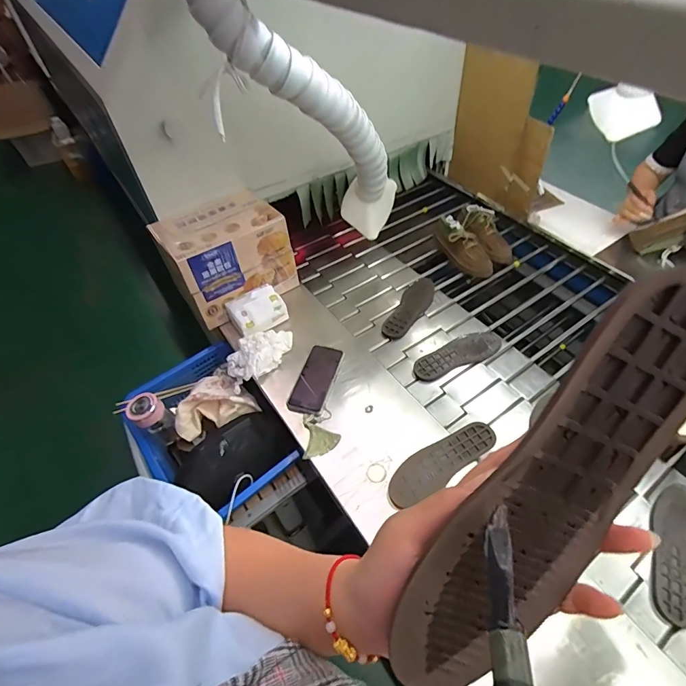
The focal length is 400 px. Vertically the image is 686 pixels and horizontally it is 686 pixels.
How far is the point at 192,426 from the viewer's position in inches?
35.70

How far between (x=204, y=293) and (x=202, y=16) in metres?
0.523

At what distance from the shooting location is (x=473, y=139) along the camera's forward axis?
1.321m

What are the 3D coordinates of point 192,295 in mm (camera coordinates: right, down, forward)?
(-351, -112, 942)

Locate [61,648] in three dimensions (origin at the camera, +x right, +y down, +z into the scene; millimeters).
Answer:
(-118, 128, 176)

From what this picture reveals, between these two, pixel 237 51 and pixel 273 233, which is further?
pixel 273 233

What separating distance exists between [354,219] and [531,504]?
39.36 inches

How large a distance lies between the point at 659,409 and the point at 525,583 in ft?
0.357

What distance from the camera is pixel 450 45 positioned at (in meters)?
1.017

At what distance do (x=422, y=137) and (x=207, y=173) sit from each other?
70.4 centimetres

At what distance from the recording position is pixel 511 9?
251 mm

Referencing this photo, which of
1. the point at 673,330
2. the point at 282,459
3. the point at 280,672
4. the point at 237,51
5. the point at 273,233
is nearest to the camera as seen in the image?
the point at 673,330

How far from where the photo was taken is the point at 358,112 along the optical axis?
2.517 feet

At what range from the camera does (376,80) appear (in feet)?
3.057

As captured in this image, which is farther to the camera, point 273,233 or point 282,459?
point 273,233

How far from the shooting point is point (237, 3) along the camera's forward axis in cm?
58.8

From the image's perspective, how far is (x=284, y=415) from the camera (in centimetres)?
84.2

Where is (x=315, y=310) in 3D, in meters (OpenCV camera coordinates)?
(-0.074, -0.089, 1.078)

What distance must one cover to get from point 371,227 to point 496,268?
17.39 inches

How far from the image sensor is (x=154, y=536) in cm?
30.0

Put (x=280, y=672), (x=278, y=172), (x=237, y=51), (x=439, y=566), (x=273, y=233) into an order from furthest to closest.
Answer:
1. (x=278, y=172)
2. (x=273, y=233)
3. (x=237, y=51)
4. (x=280, y=672)
5. (x=439, y=566)

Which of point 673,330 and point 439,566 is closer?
point 673,330

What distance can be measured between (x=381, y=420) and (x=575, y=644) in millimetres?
450
